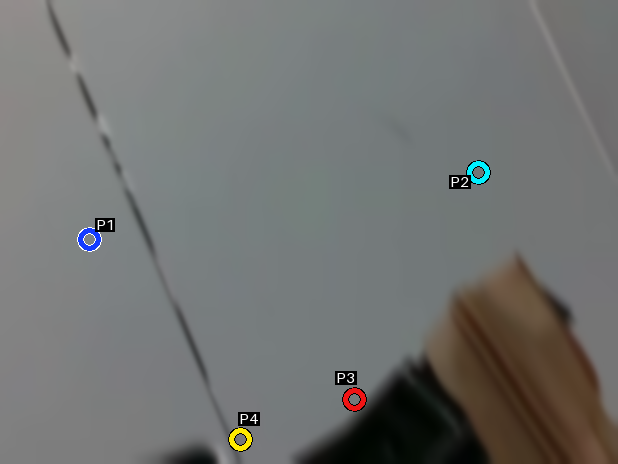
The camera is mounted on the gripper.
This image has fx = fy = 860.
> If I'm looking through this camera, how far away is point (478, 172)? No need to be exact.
Estimated at 29 inches.
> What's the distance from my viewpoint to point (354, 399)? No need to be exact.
Close to 28 inches.
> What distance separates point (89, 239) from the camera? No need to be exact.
Its depth is about 28 inches.
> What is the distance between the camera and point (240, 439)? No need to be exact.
The camera is 28 inches from point (240, 439).
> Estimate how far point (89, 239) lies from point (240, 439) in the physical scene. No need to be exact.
Around 8 inches, point to point.
